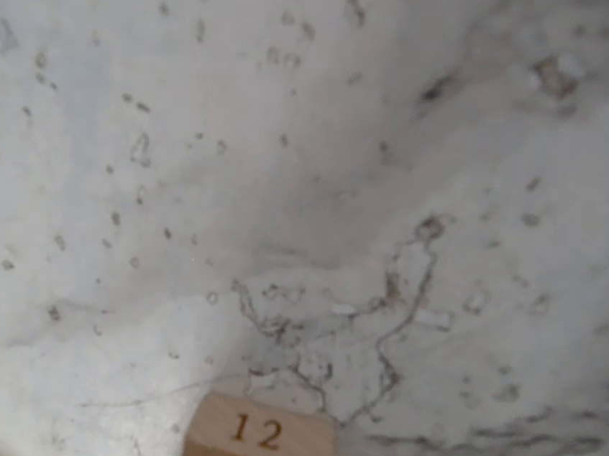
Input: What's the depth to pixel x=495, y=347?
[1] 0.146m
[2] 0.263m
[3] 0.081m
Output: 3
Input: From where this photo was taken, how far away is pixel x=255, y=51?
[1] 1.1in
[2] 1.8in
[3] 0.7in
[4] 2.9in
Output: 4
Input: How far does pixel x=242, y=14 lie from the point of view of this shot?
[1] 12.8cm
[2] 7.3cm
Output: 2
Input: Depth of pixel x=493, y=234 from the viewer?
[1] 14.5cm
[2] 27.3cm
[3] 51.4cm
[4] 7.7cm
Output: 4
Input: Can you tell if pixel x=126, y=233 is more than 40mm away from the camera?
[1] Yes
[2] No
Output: 1
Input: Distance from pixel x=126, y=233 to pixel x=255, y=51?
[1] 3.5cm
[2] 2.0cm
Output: 1
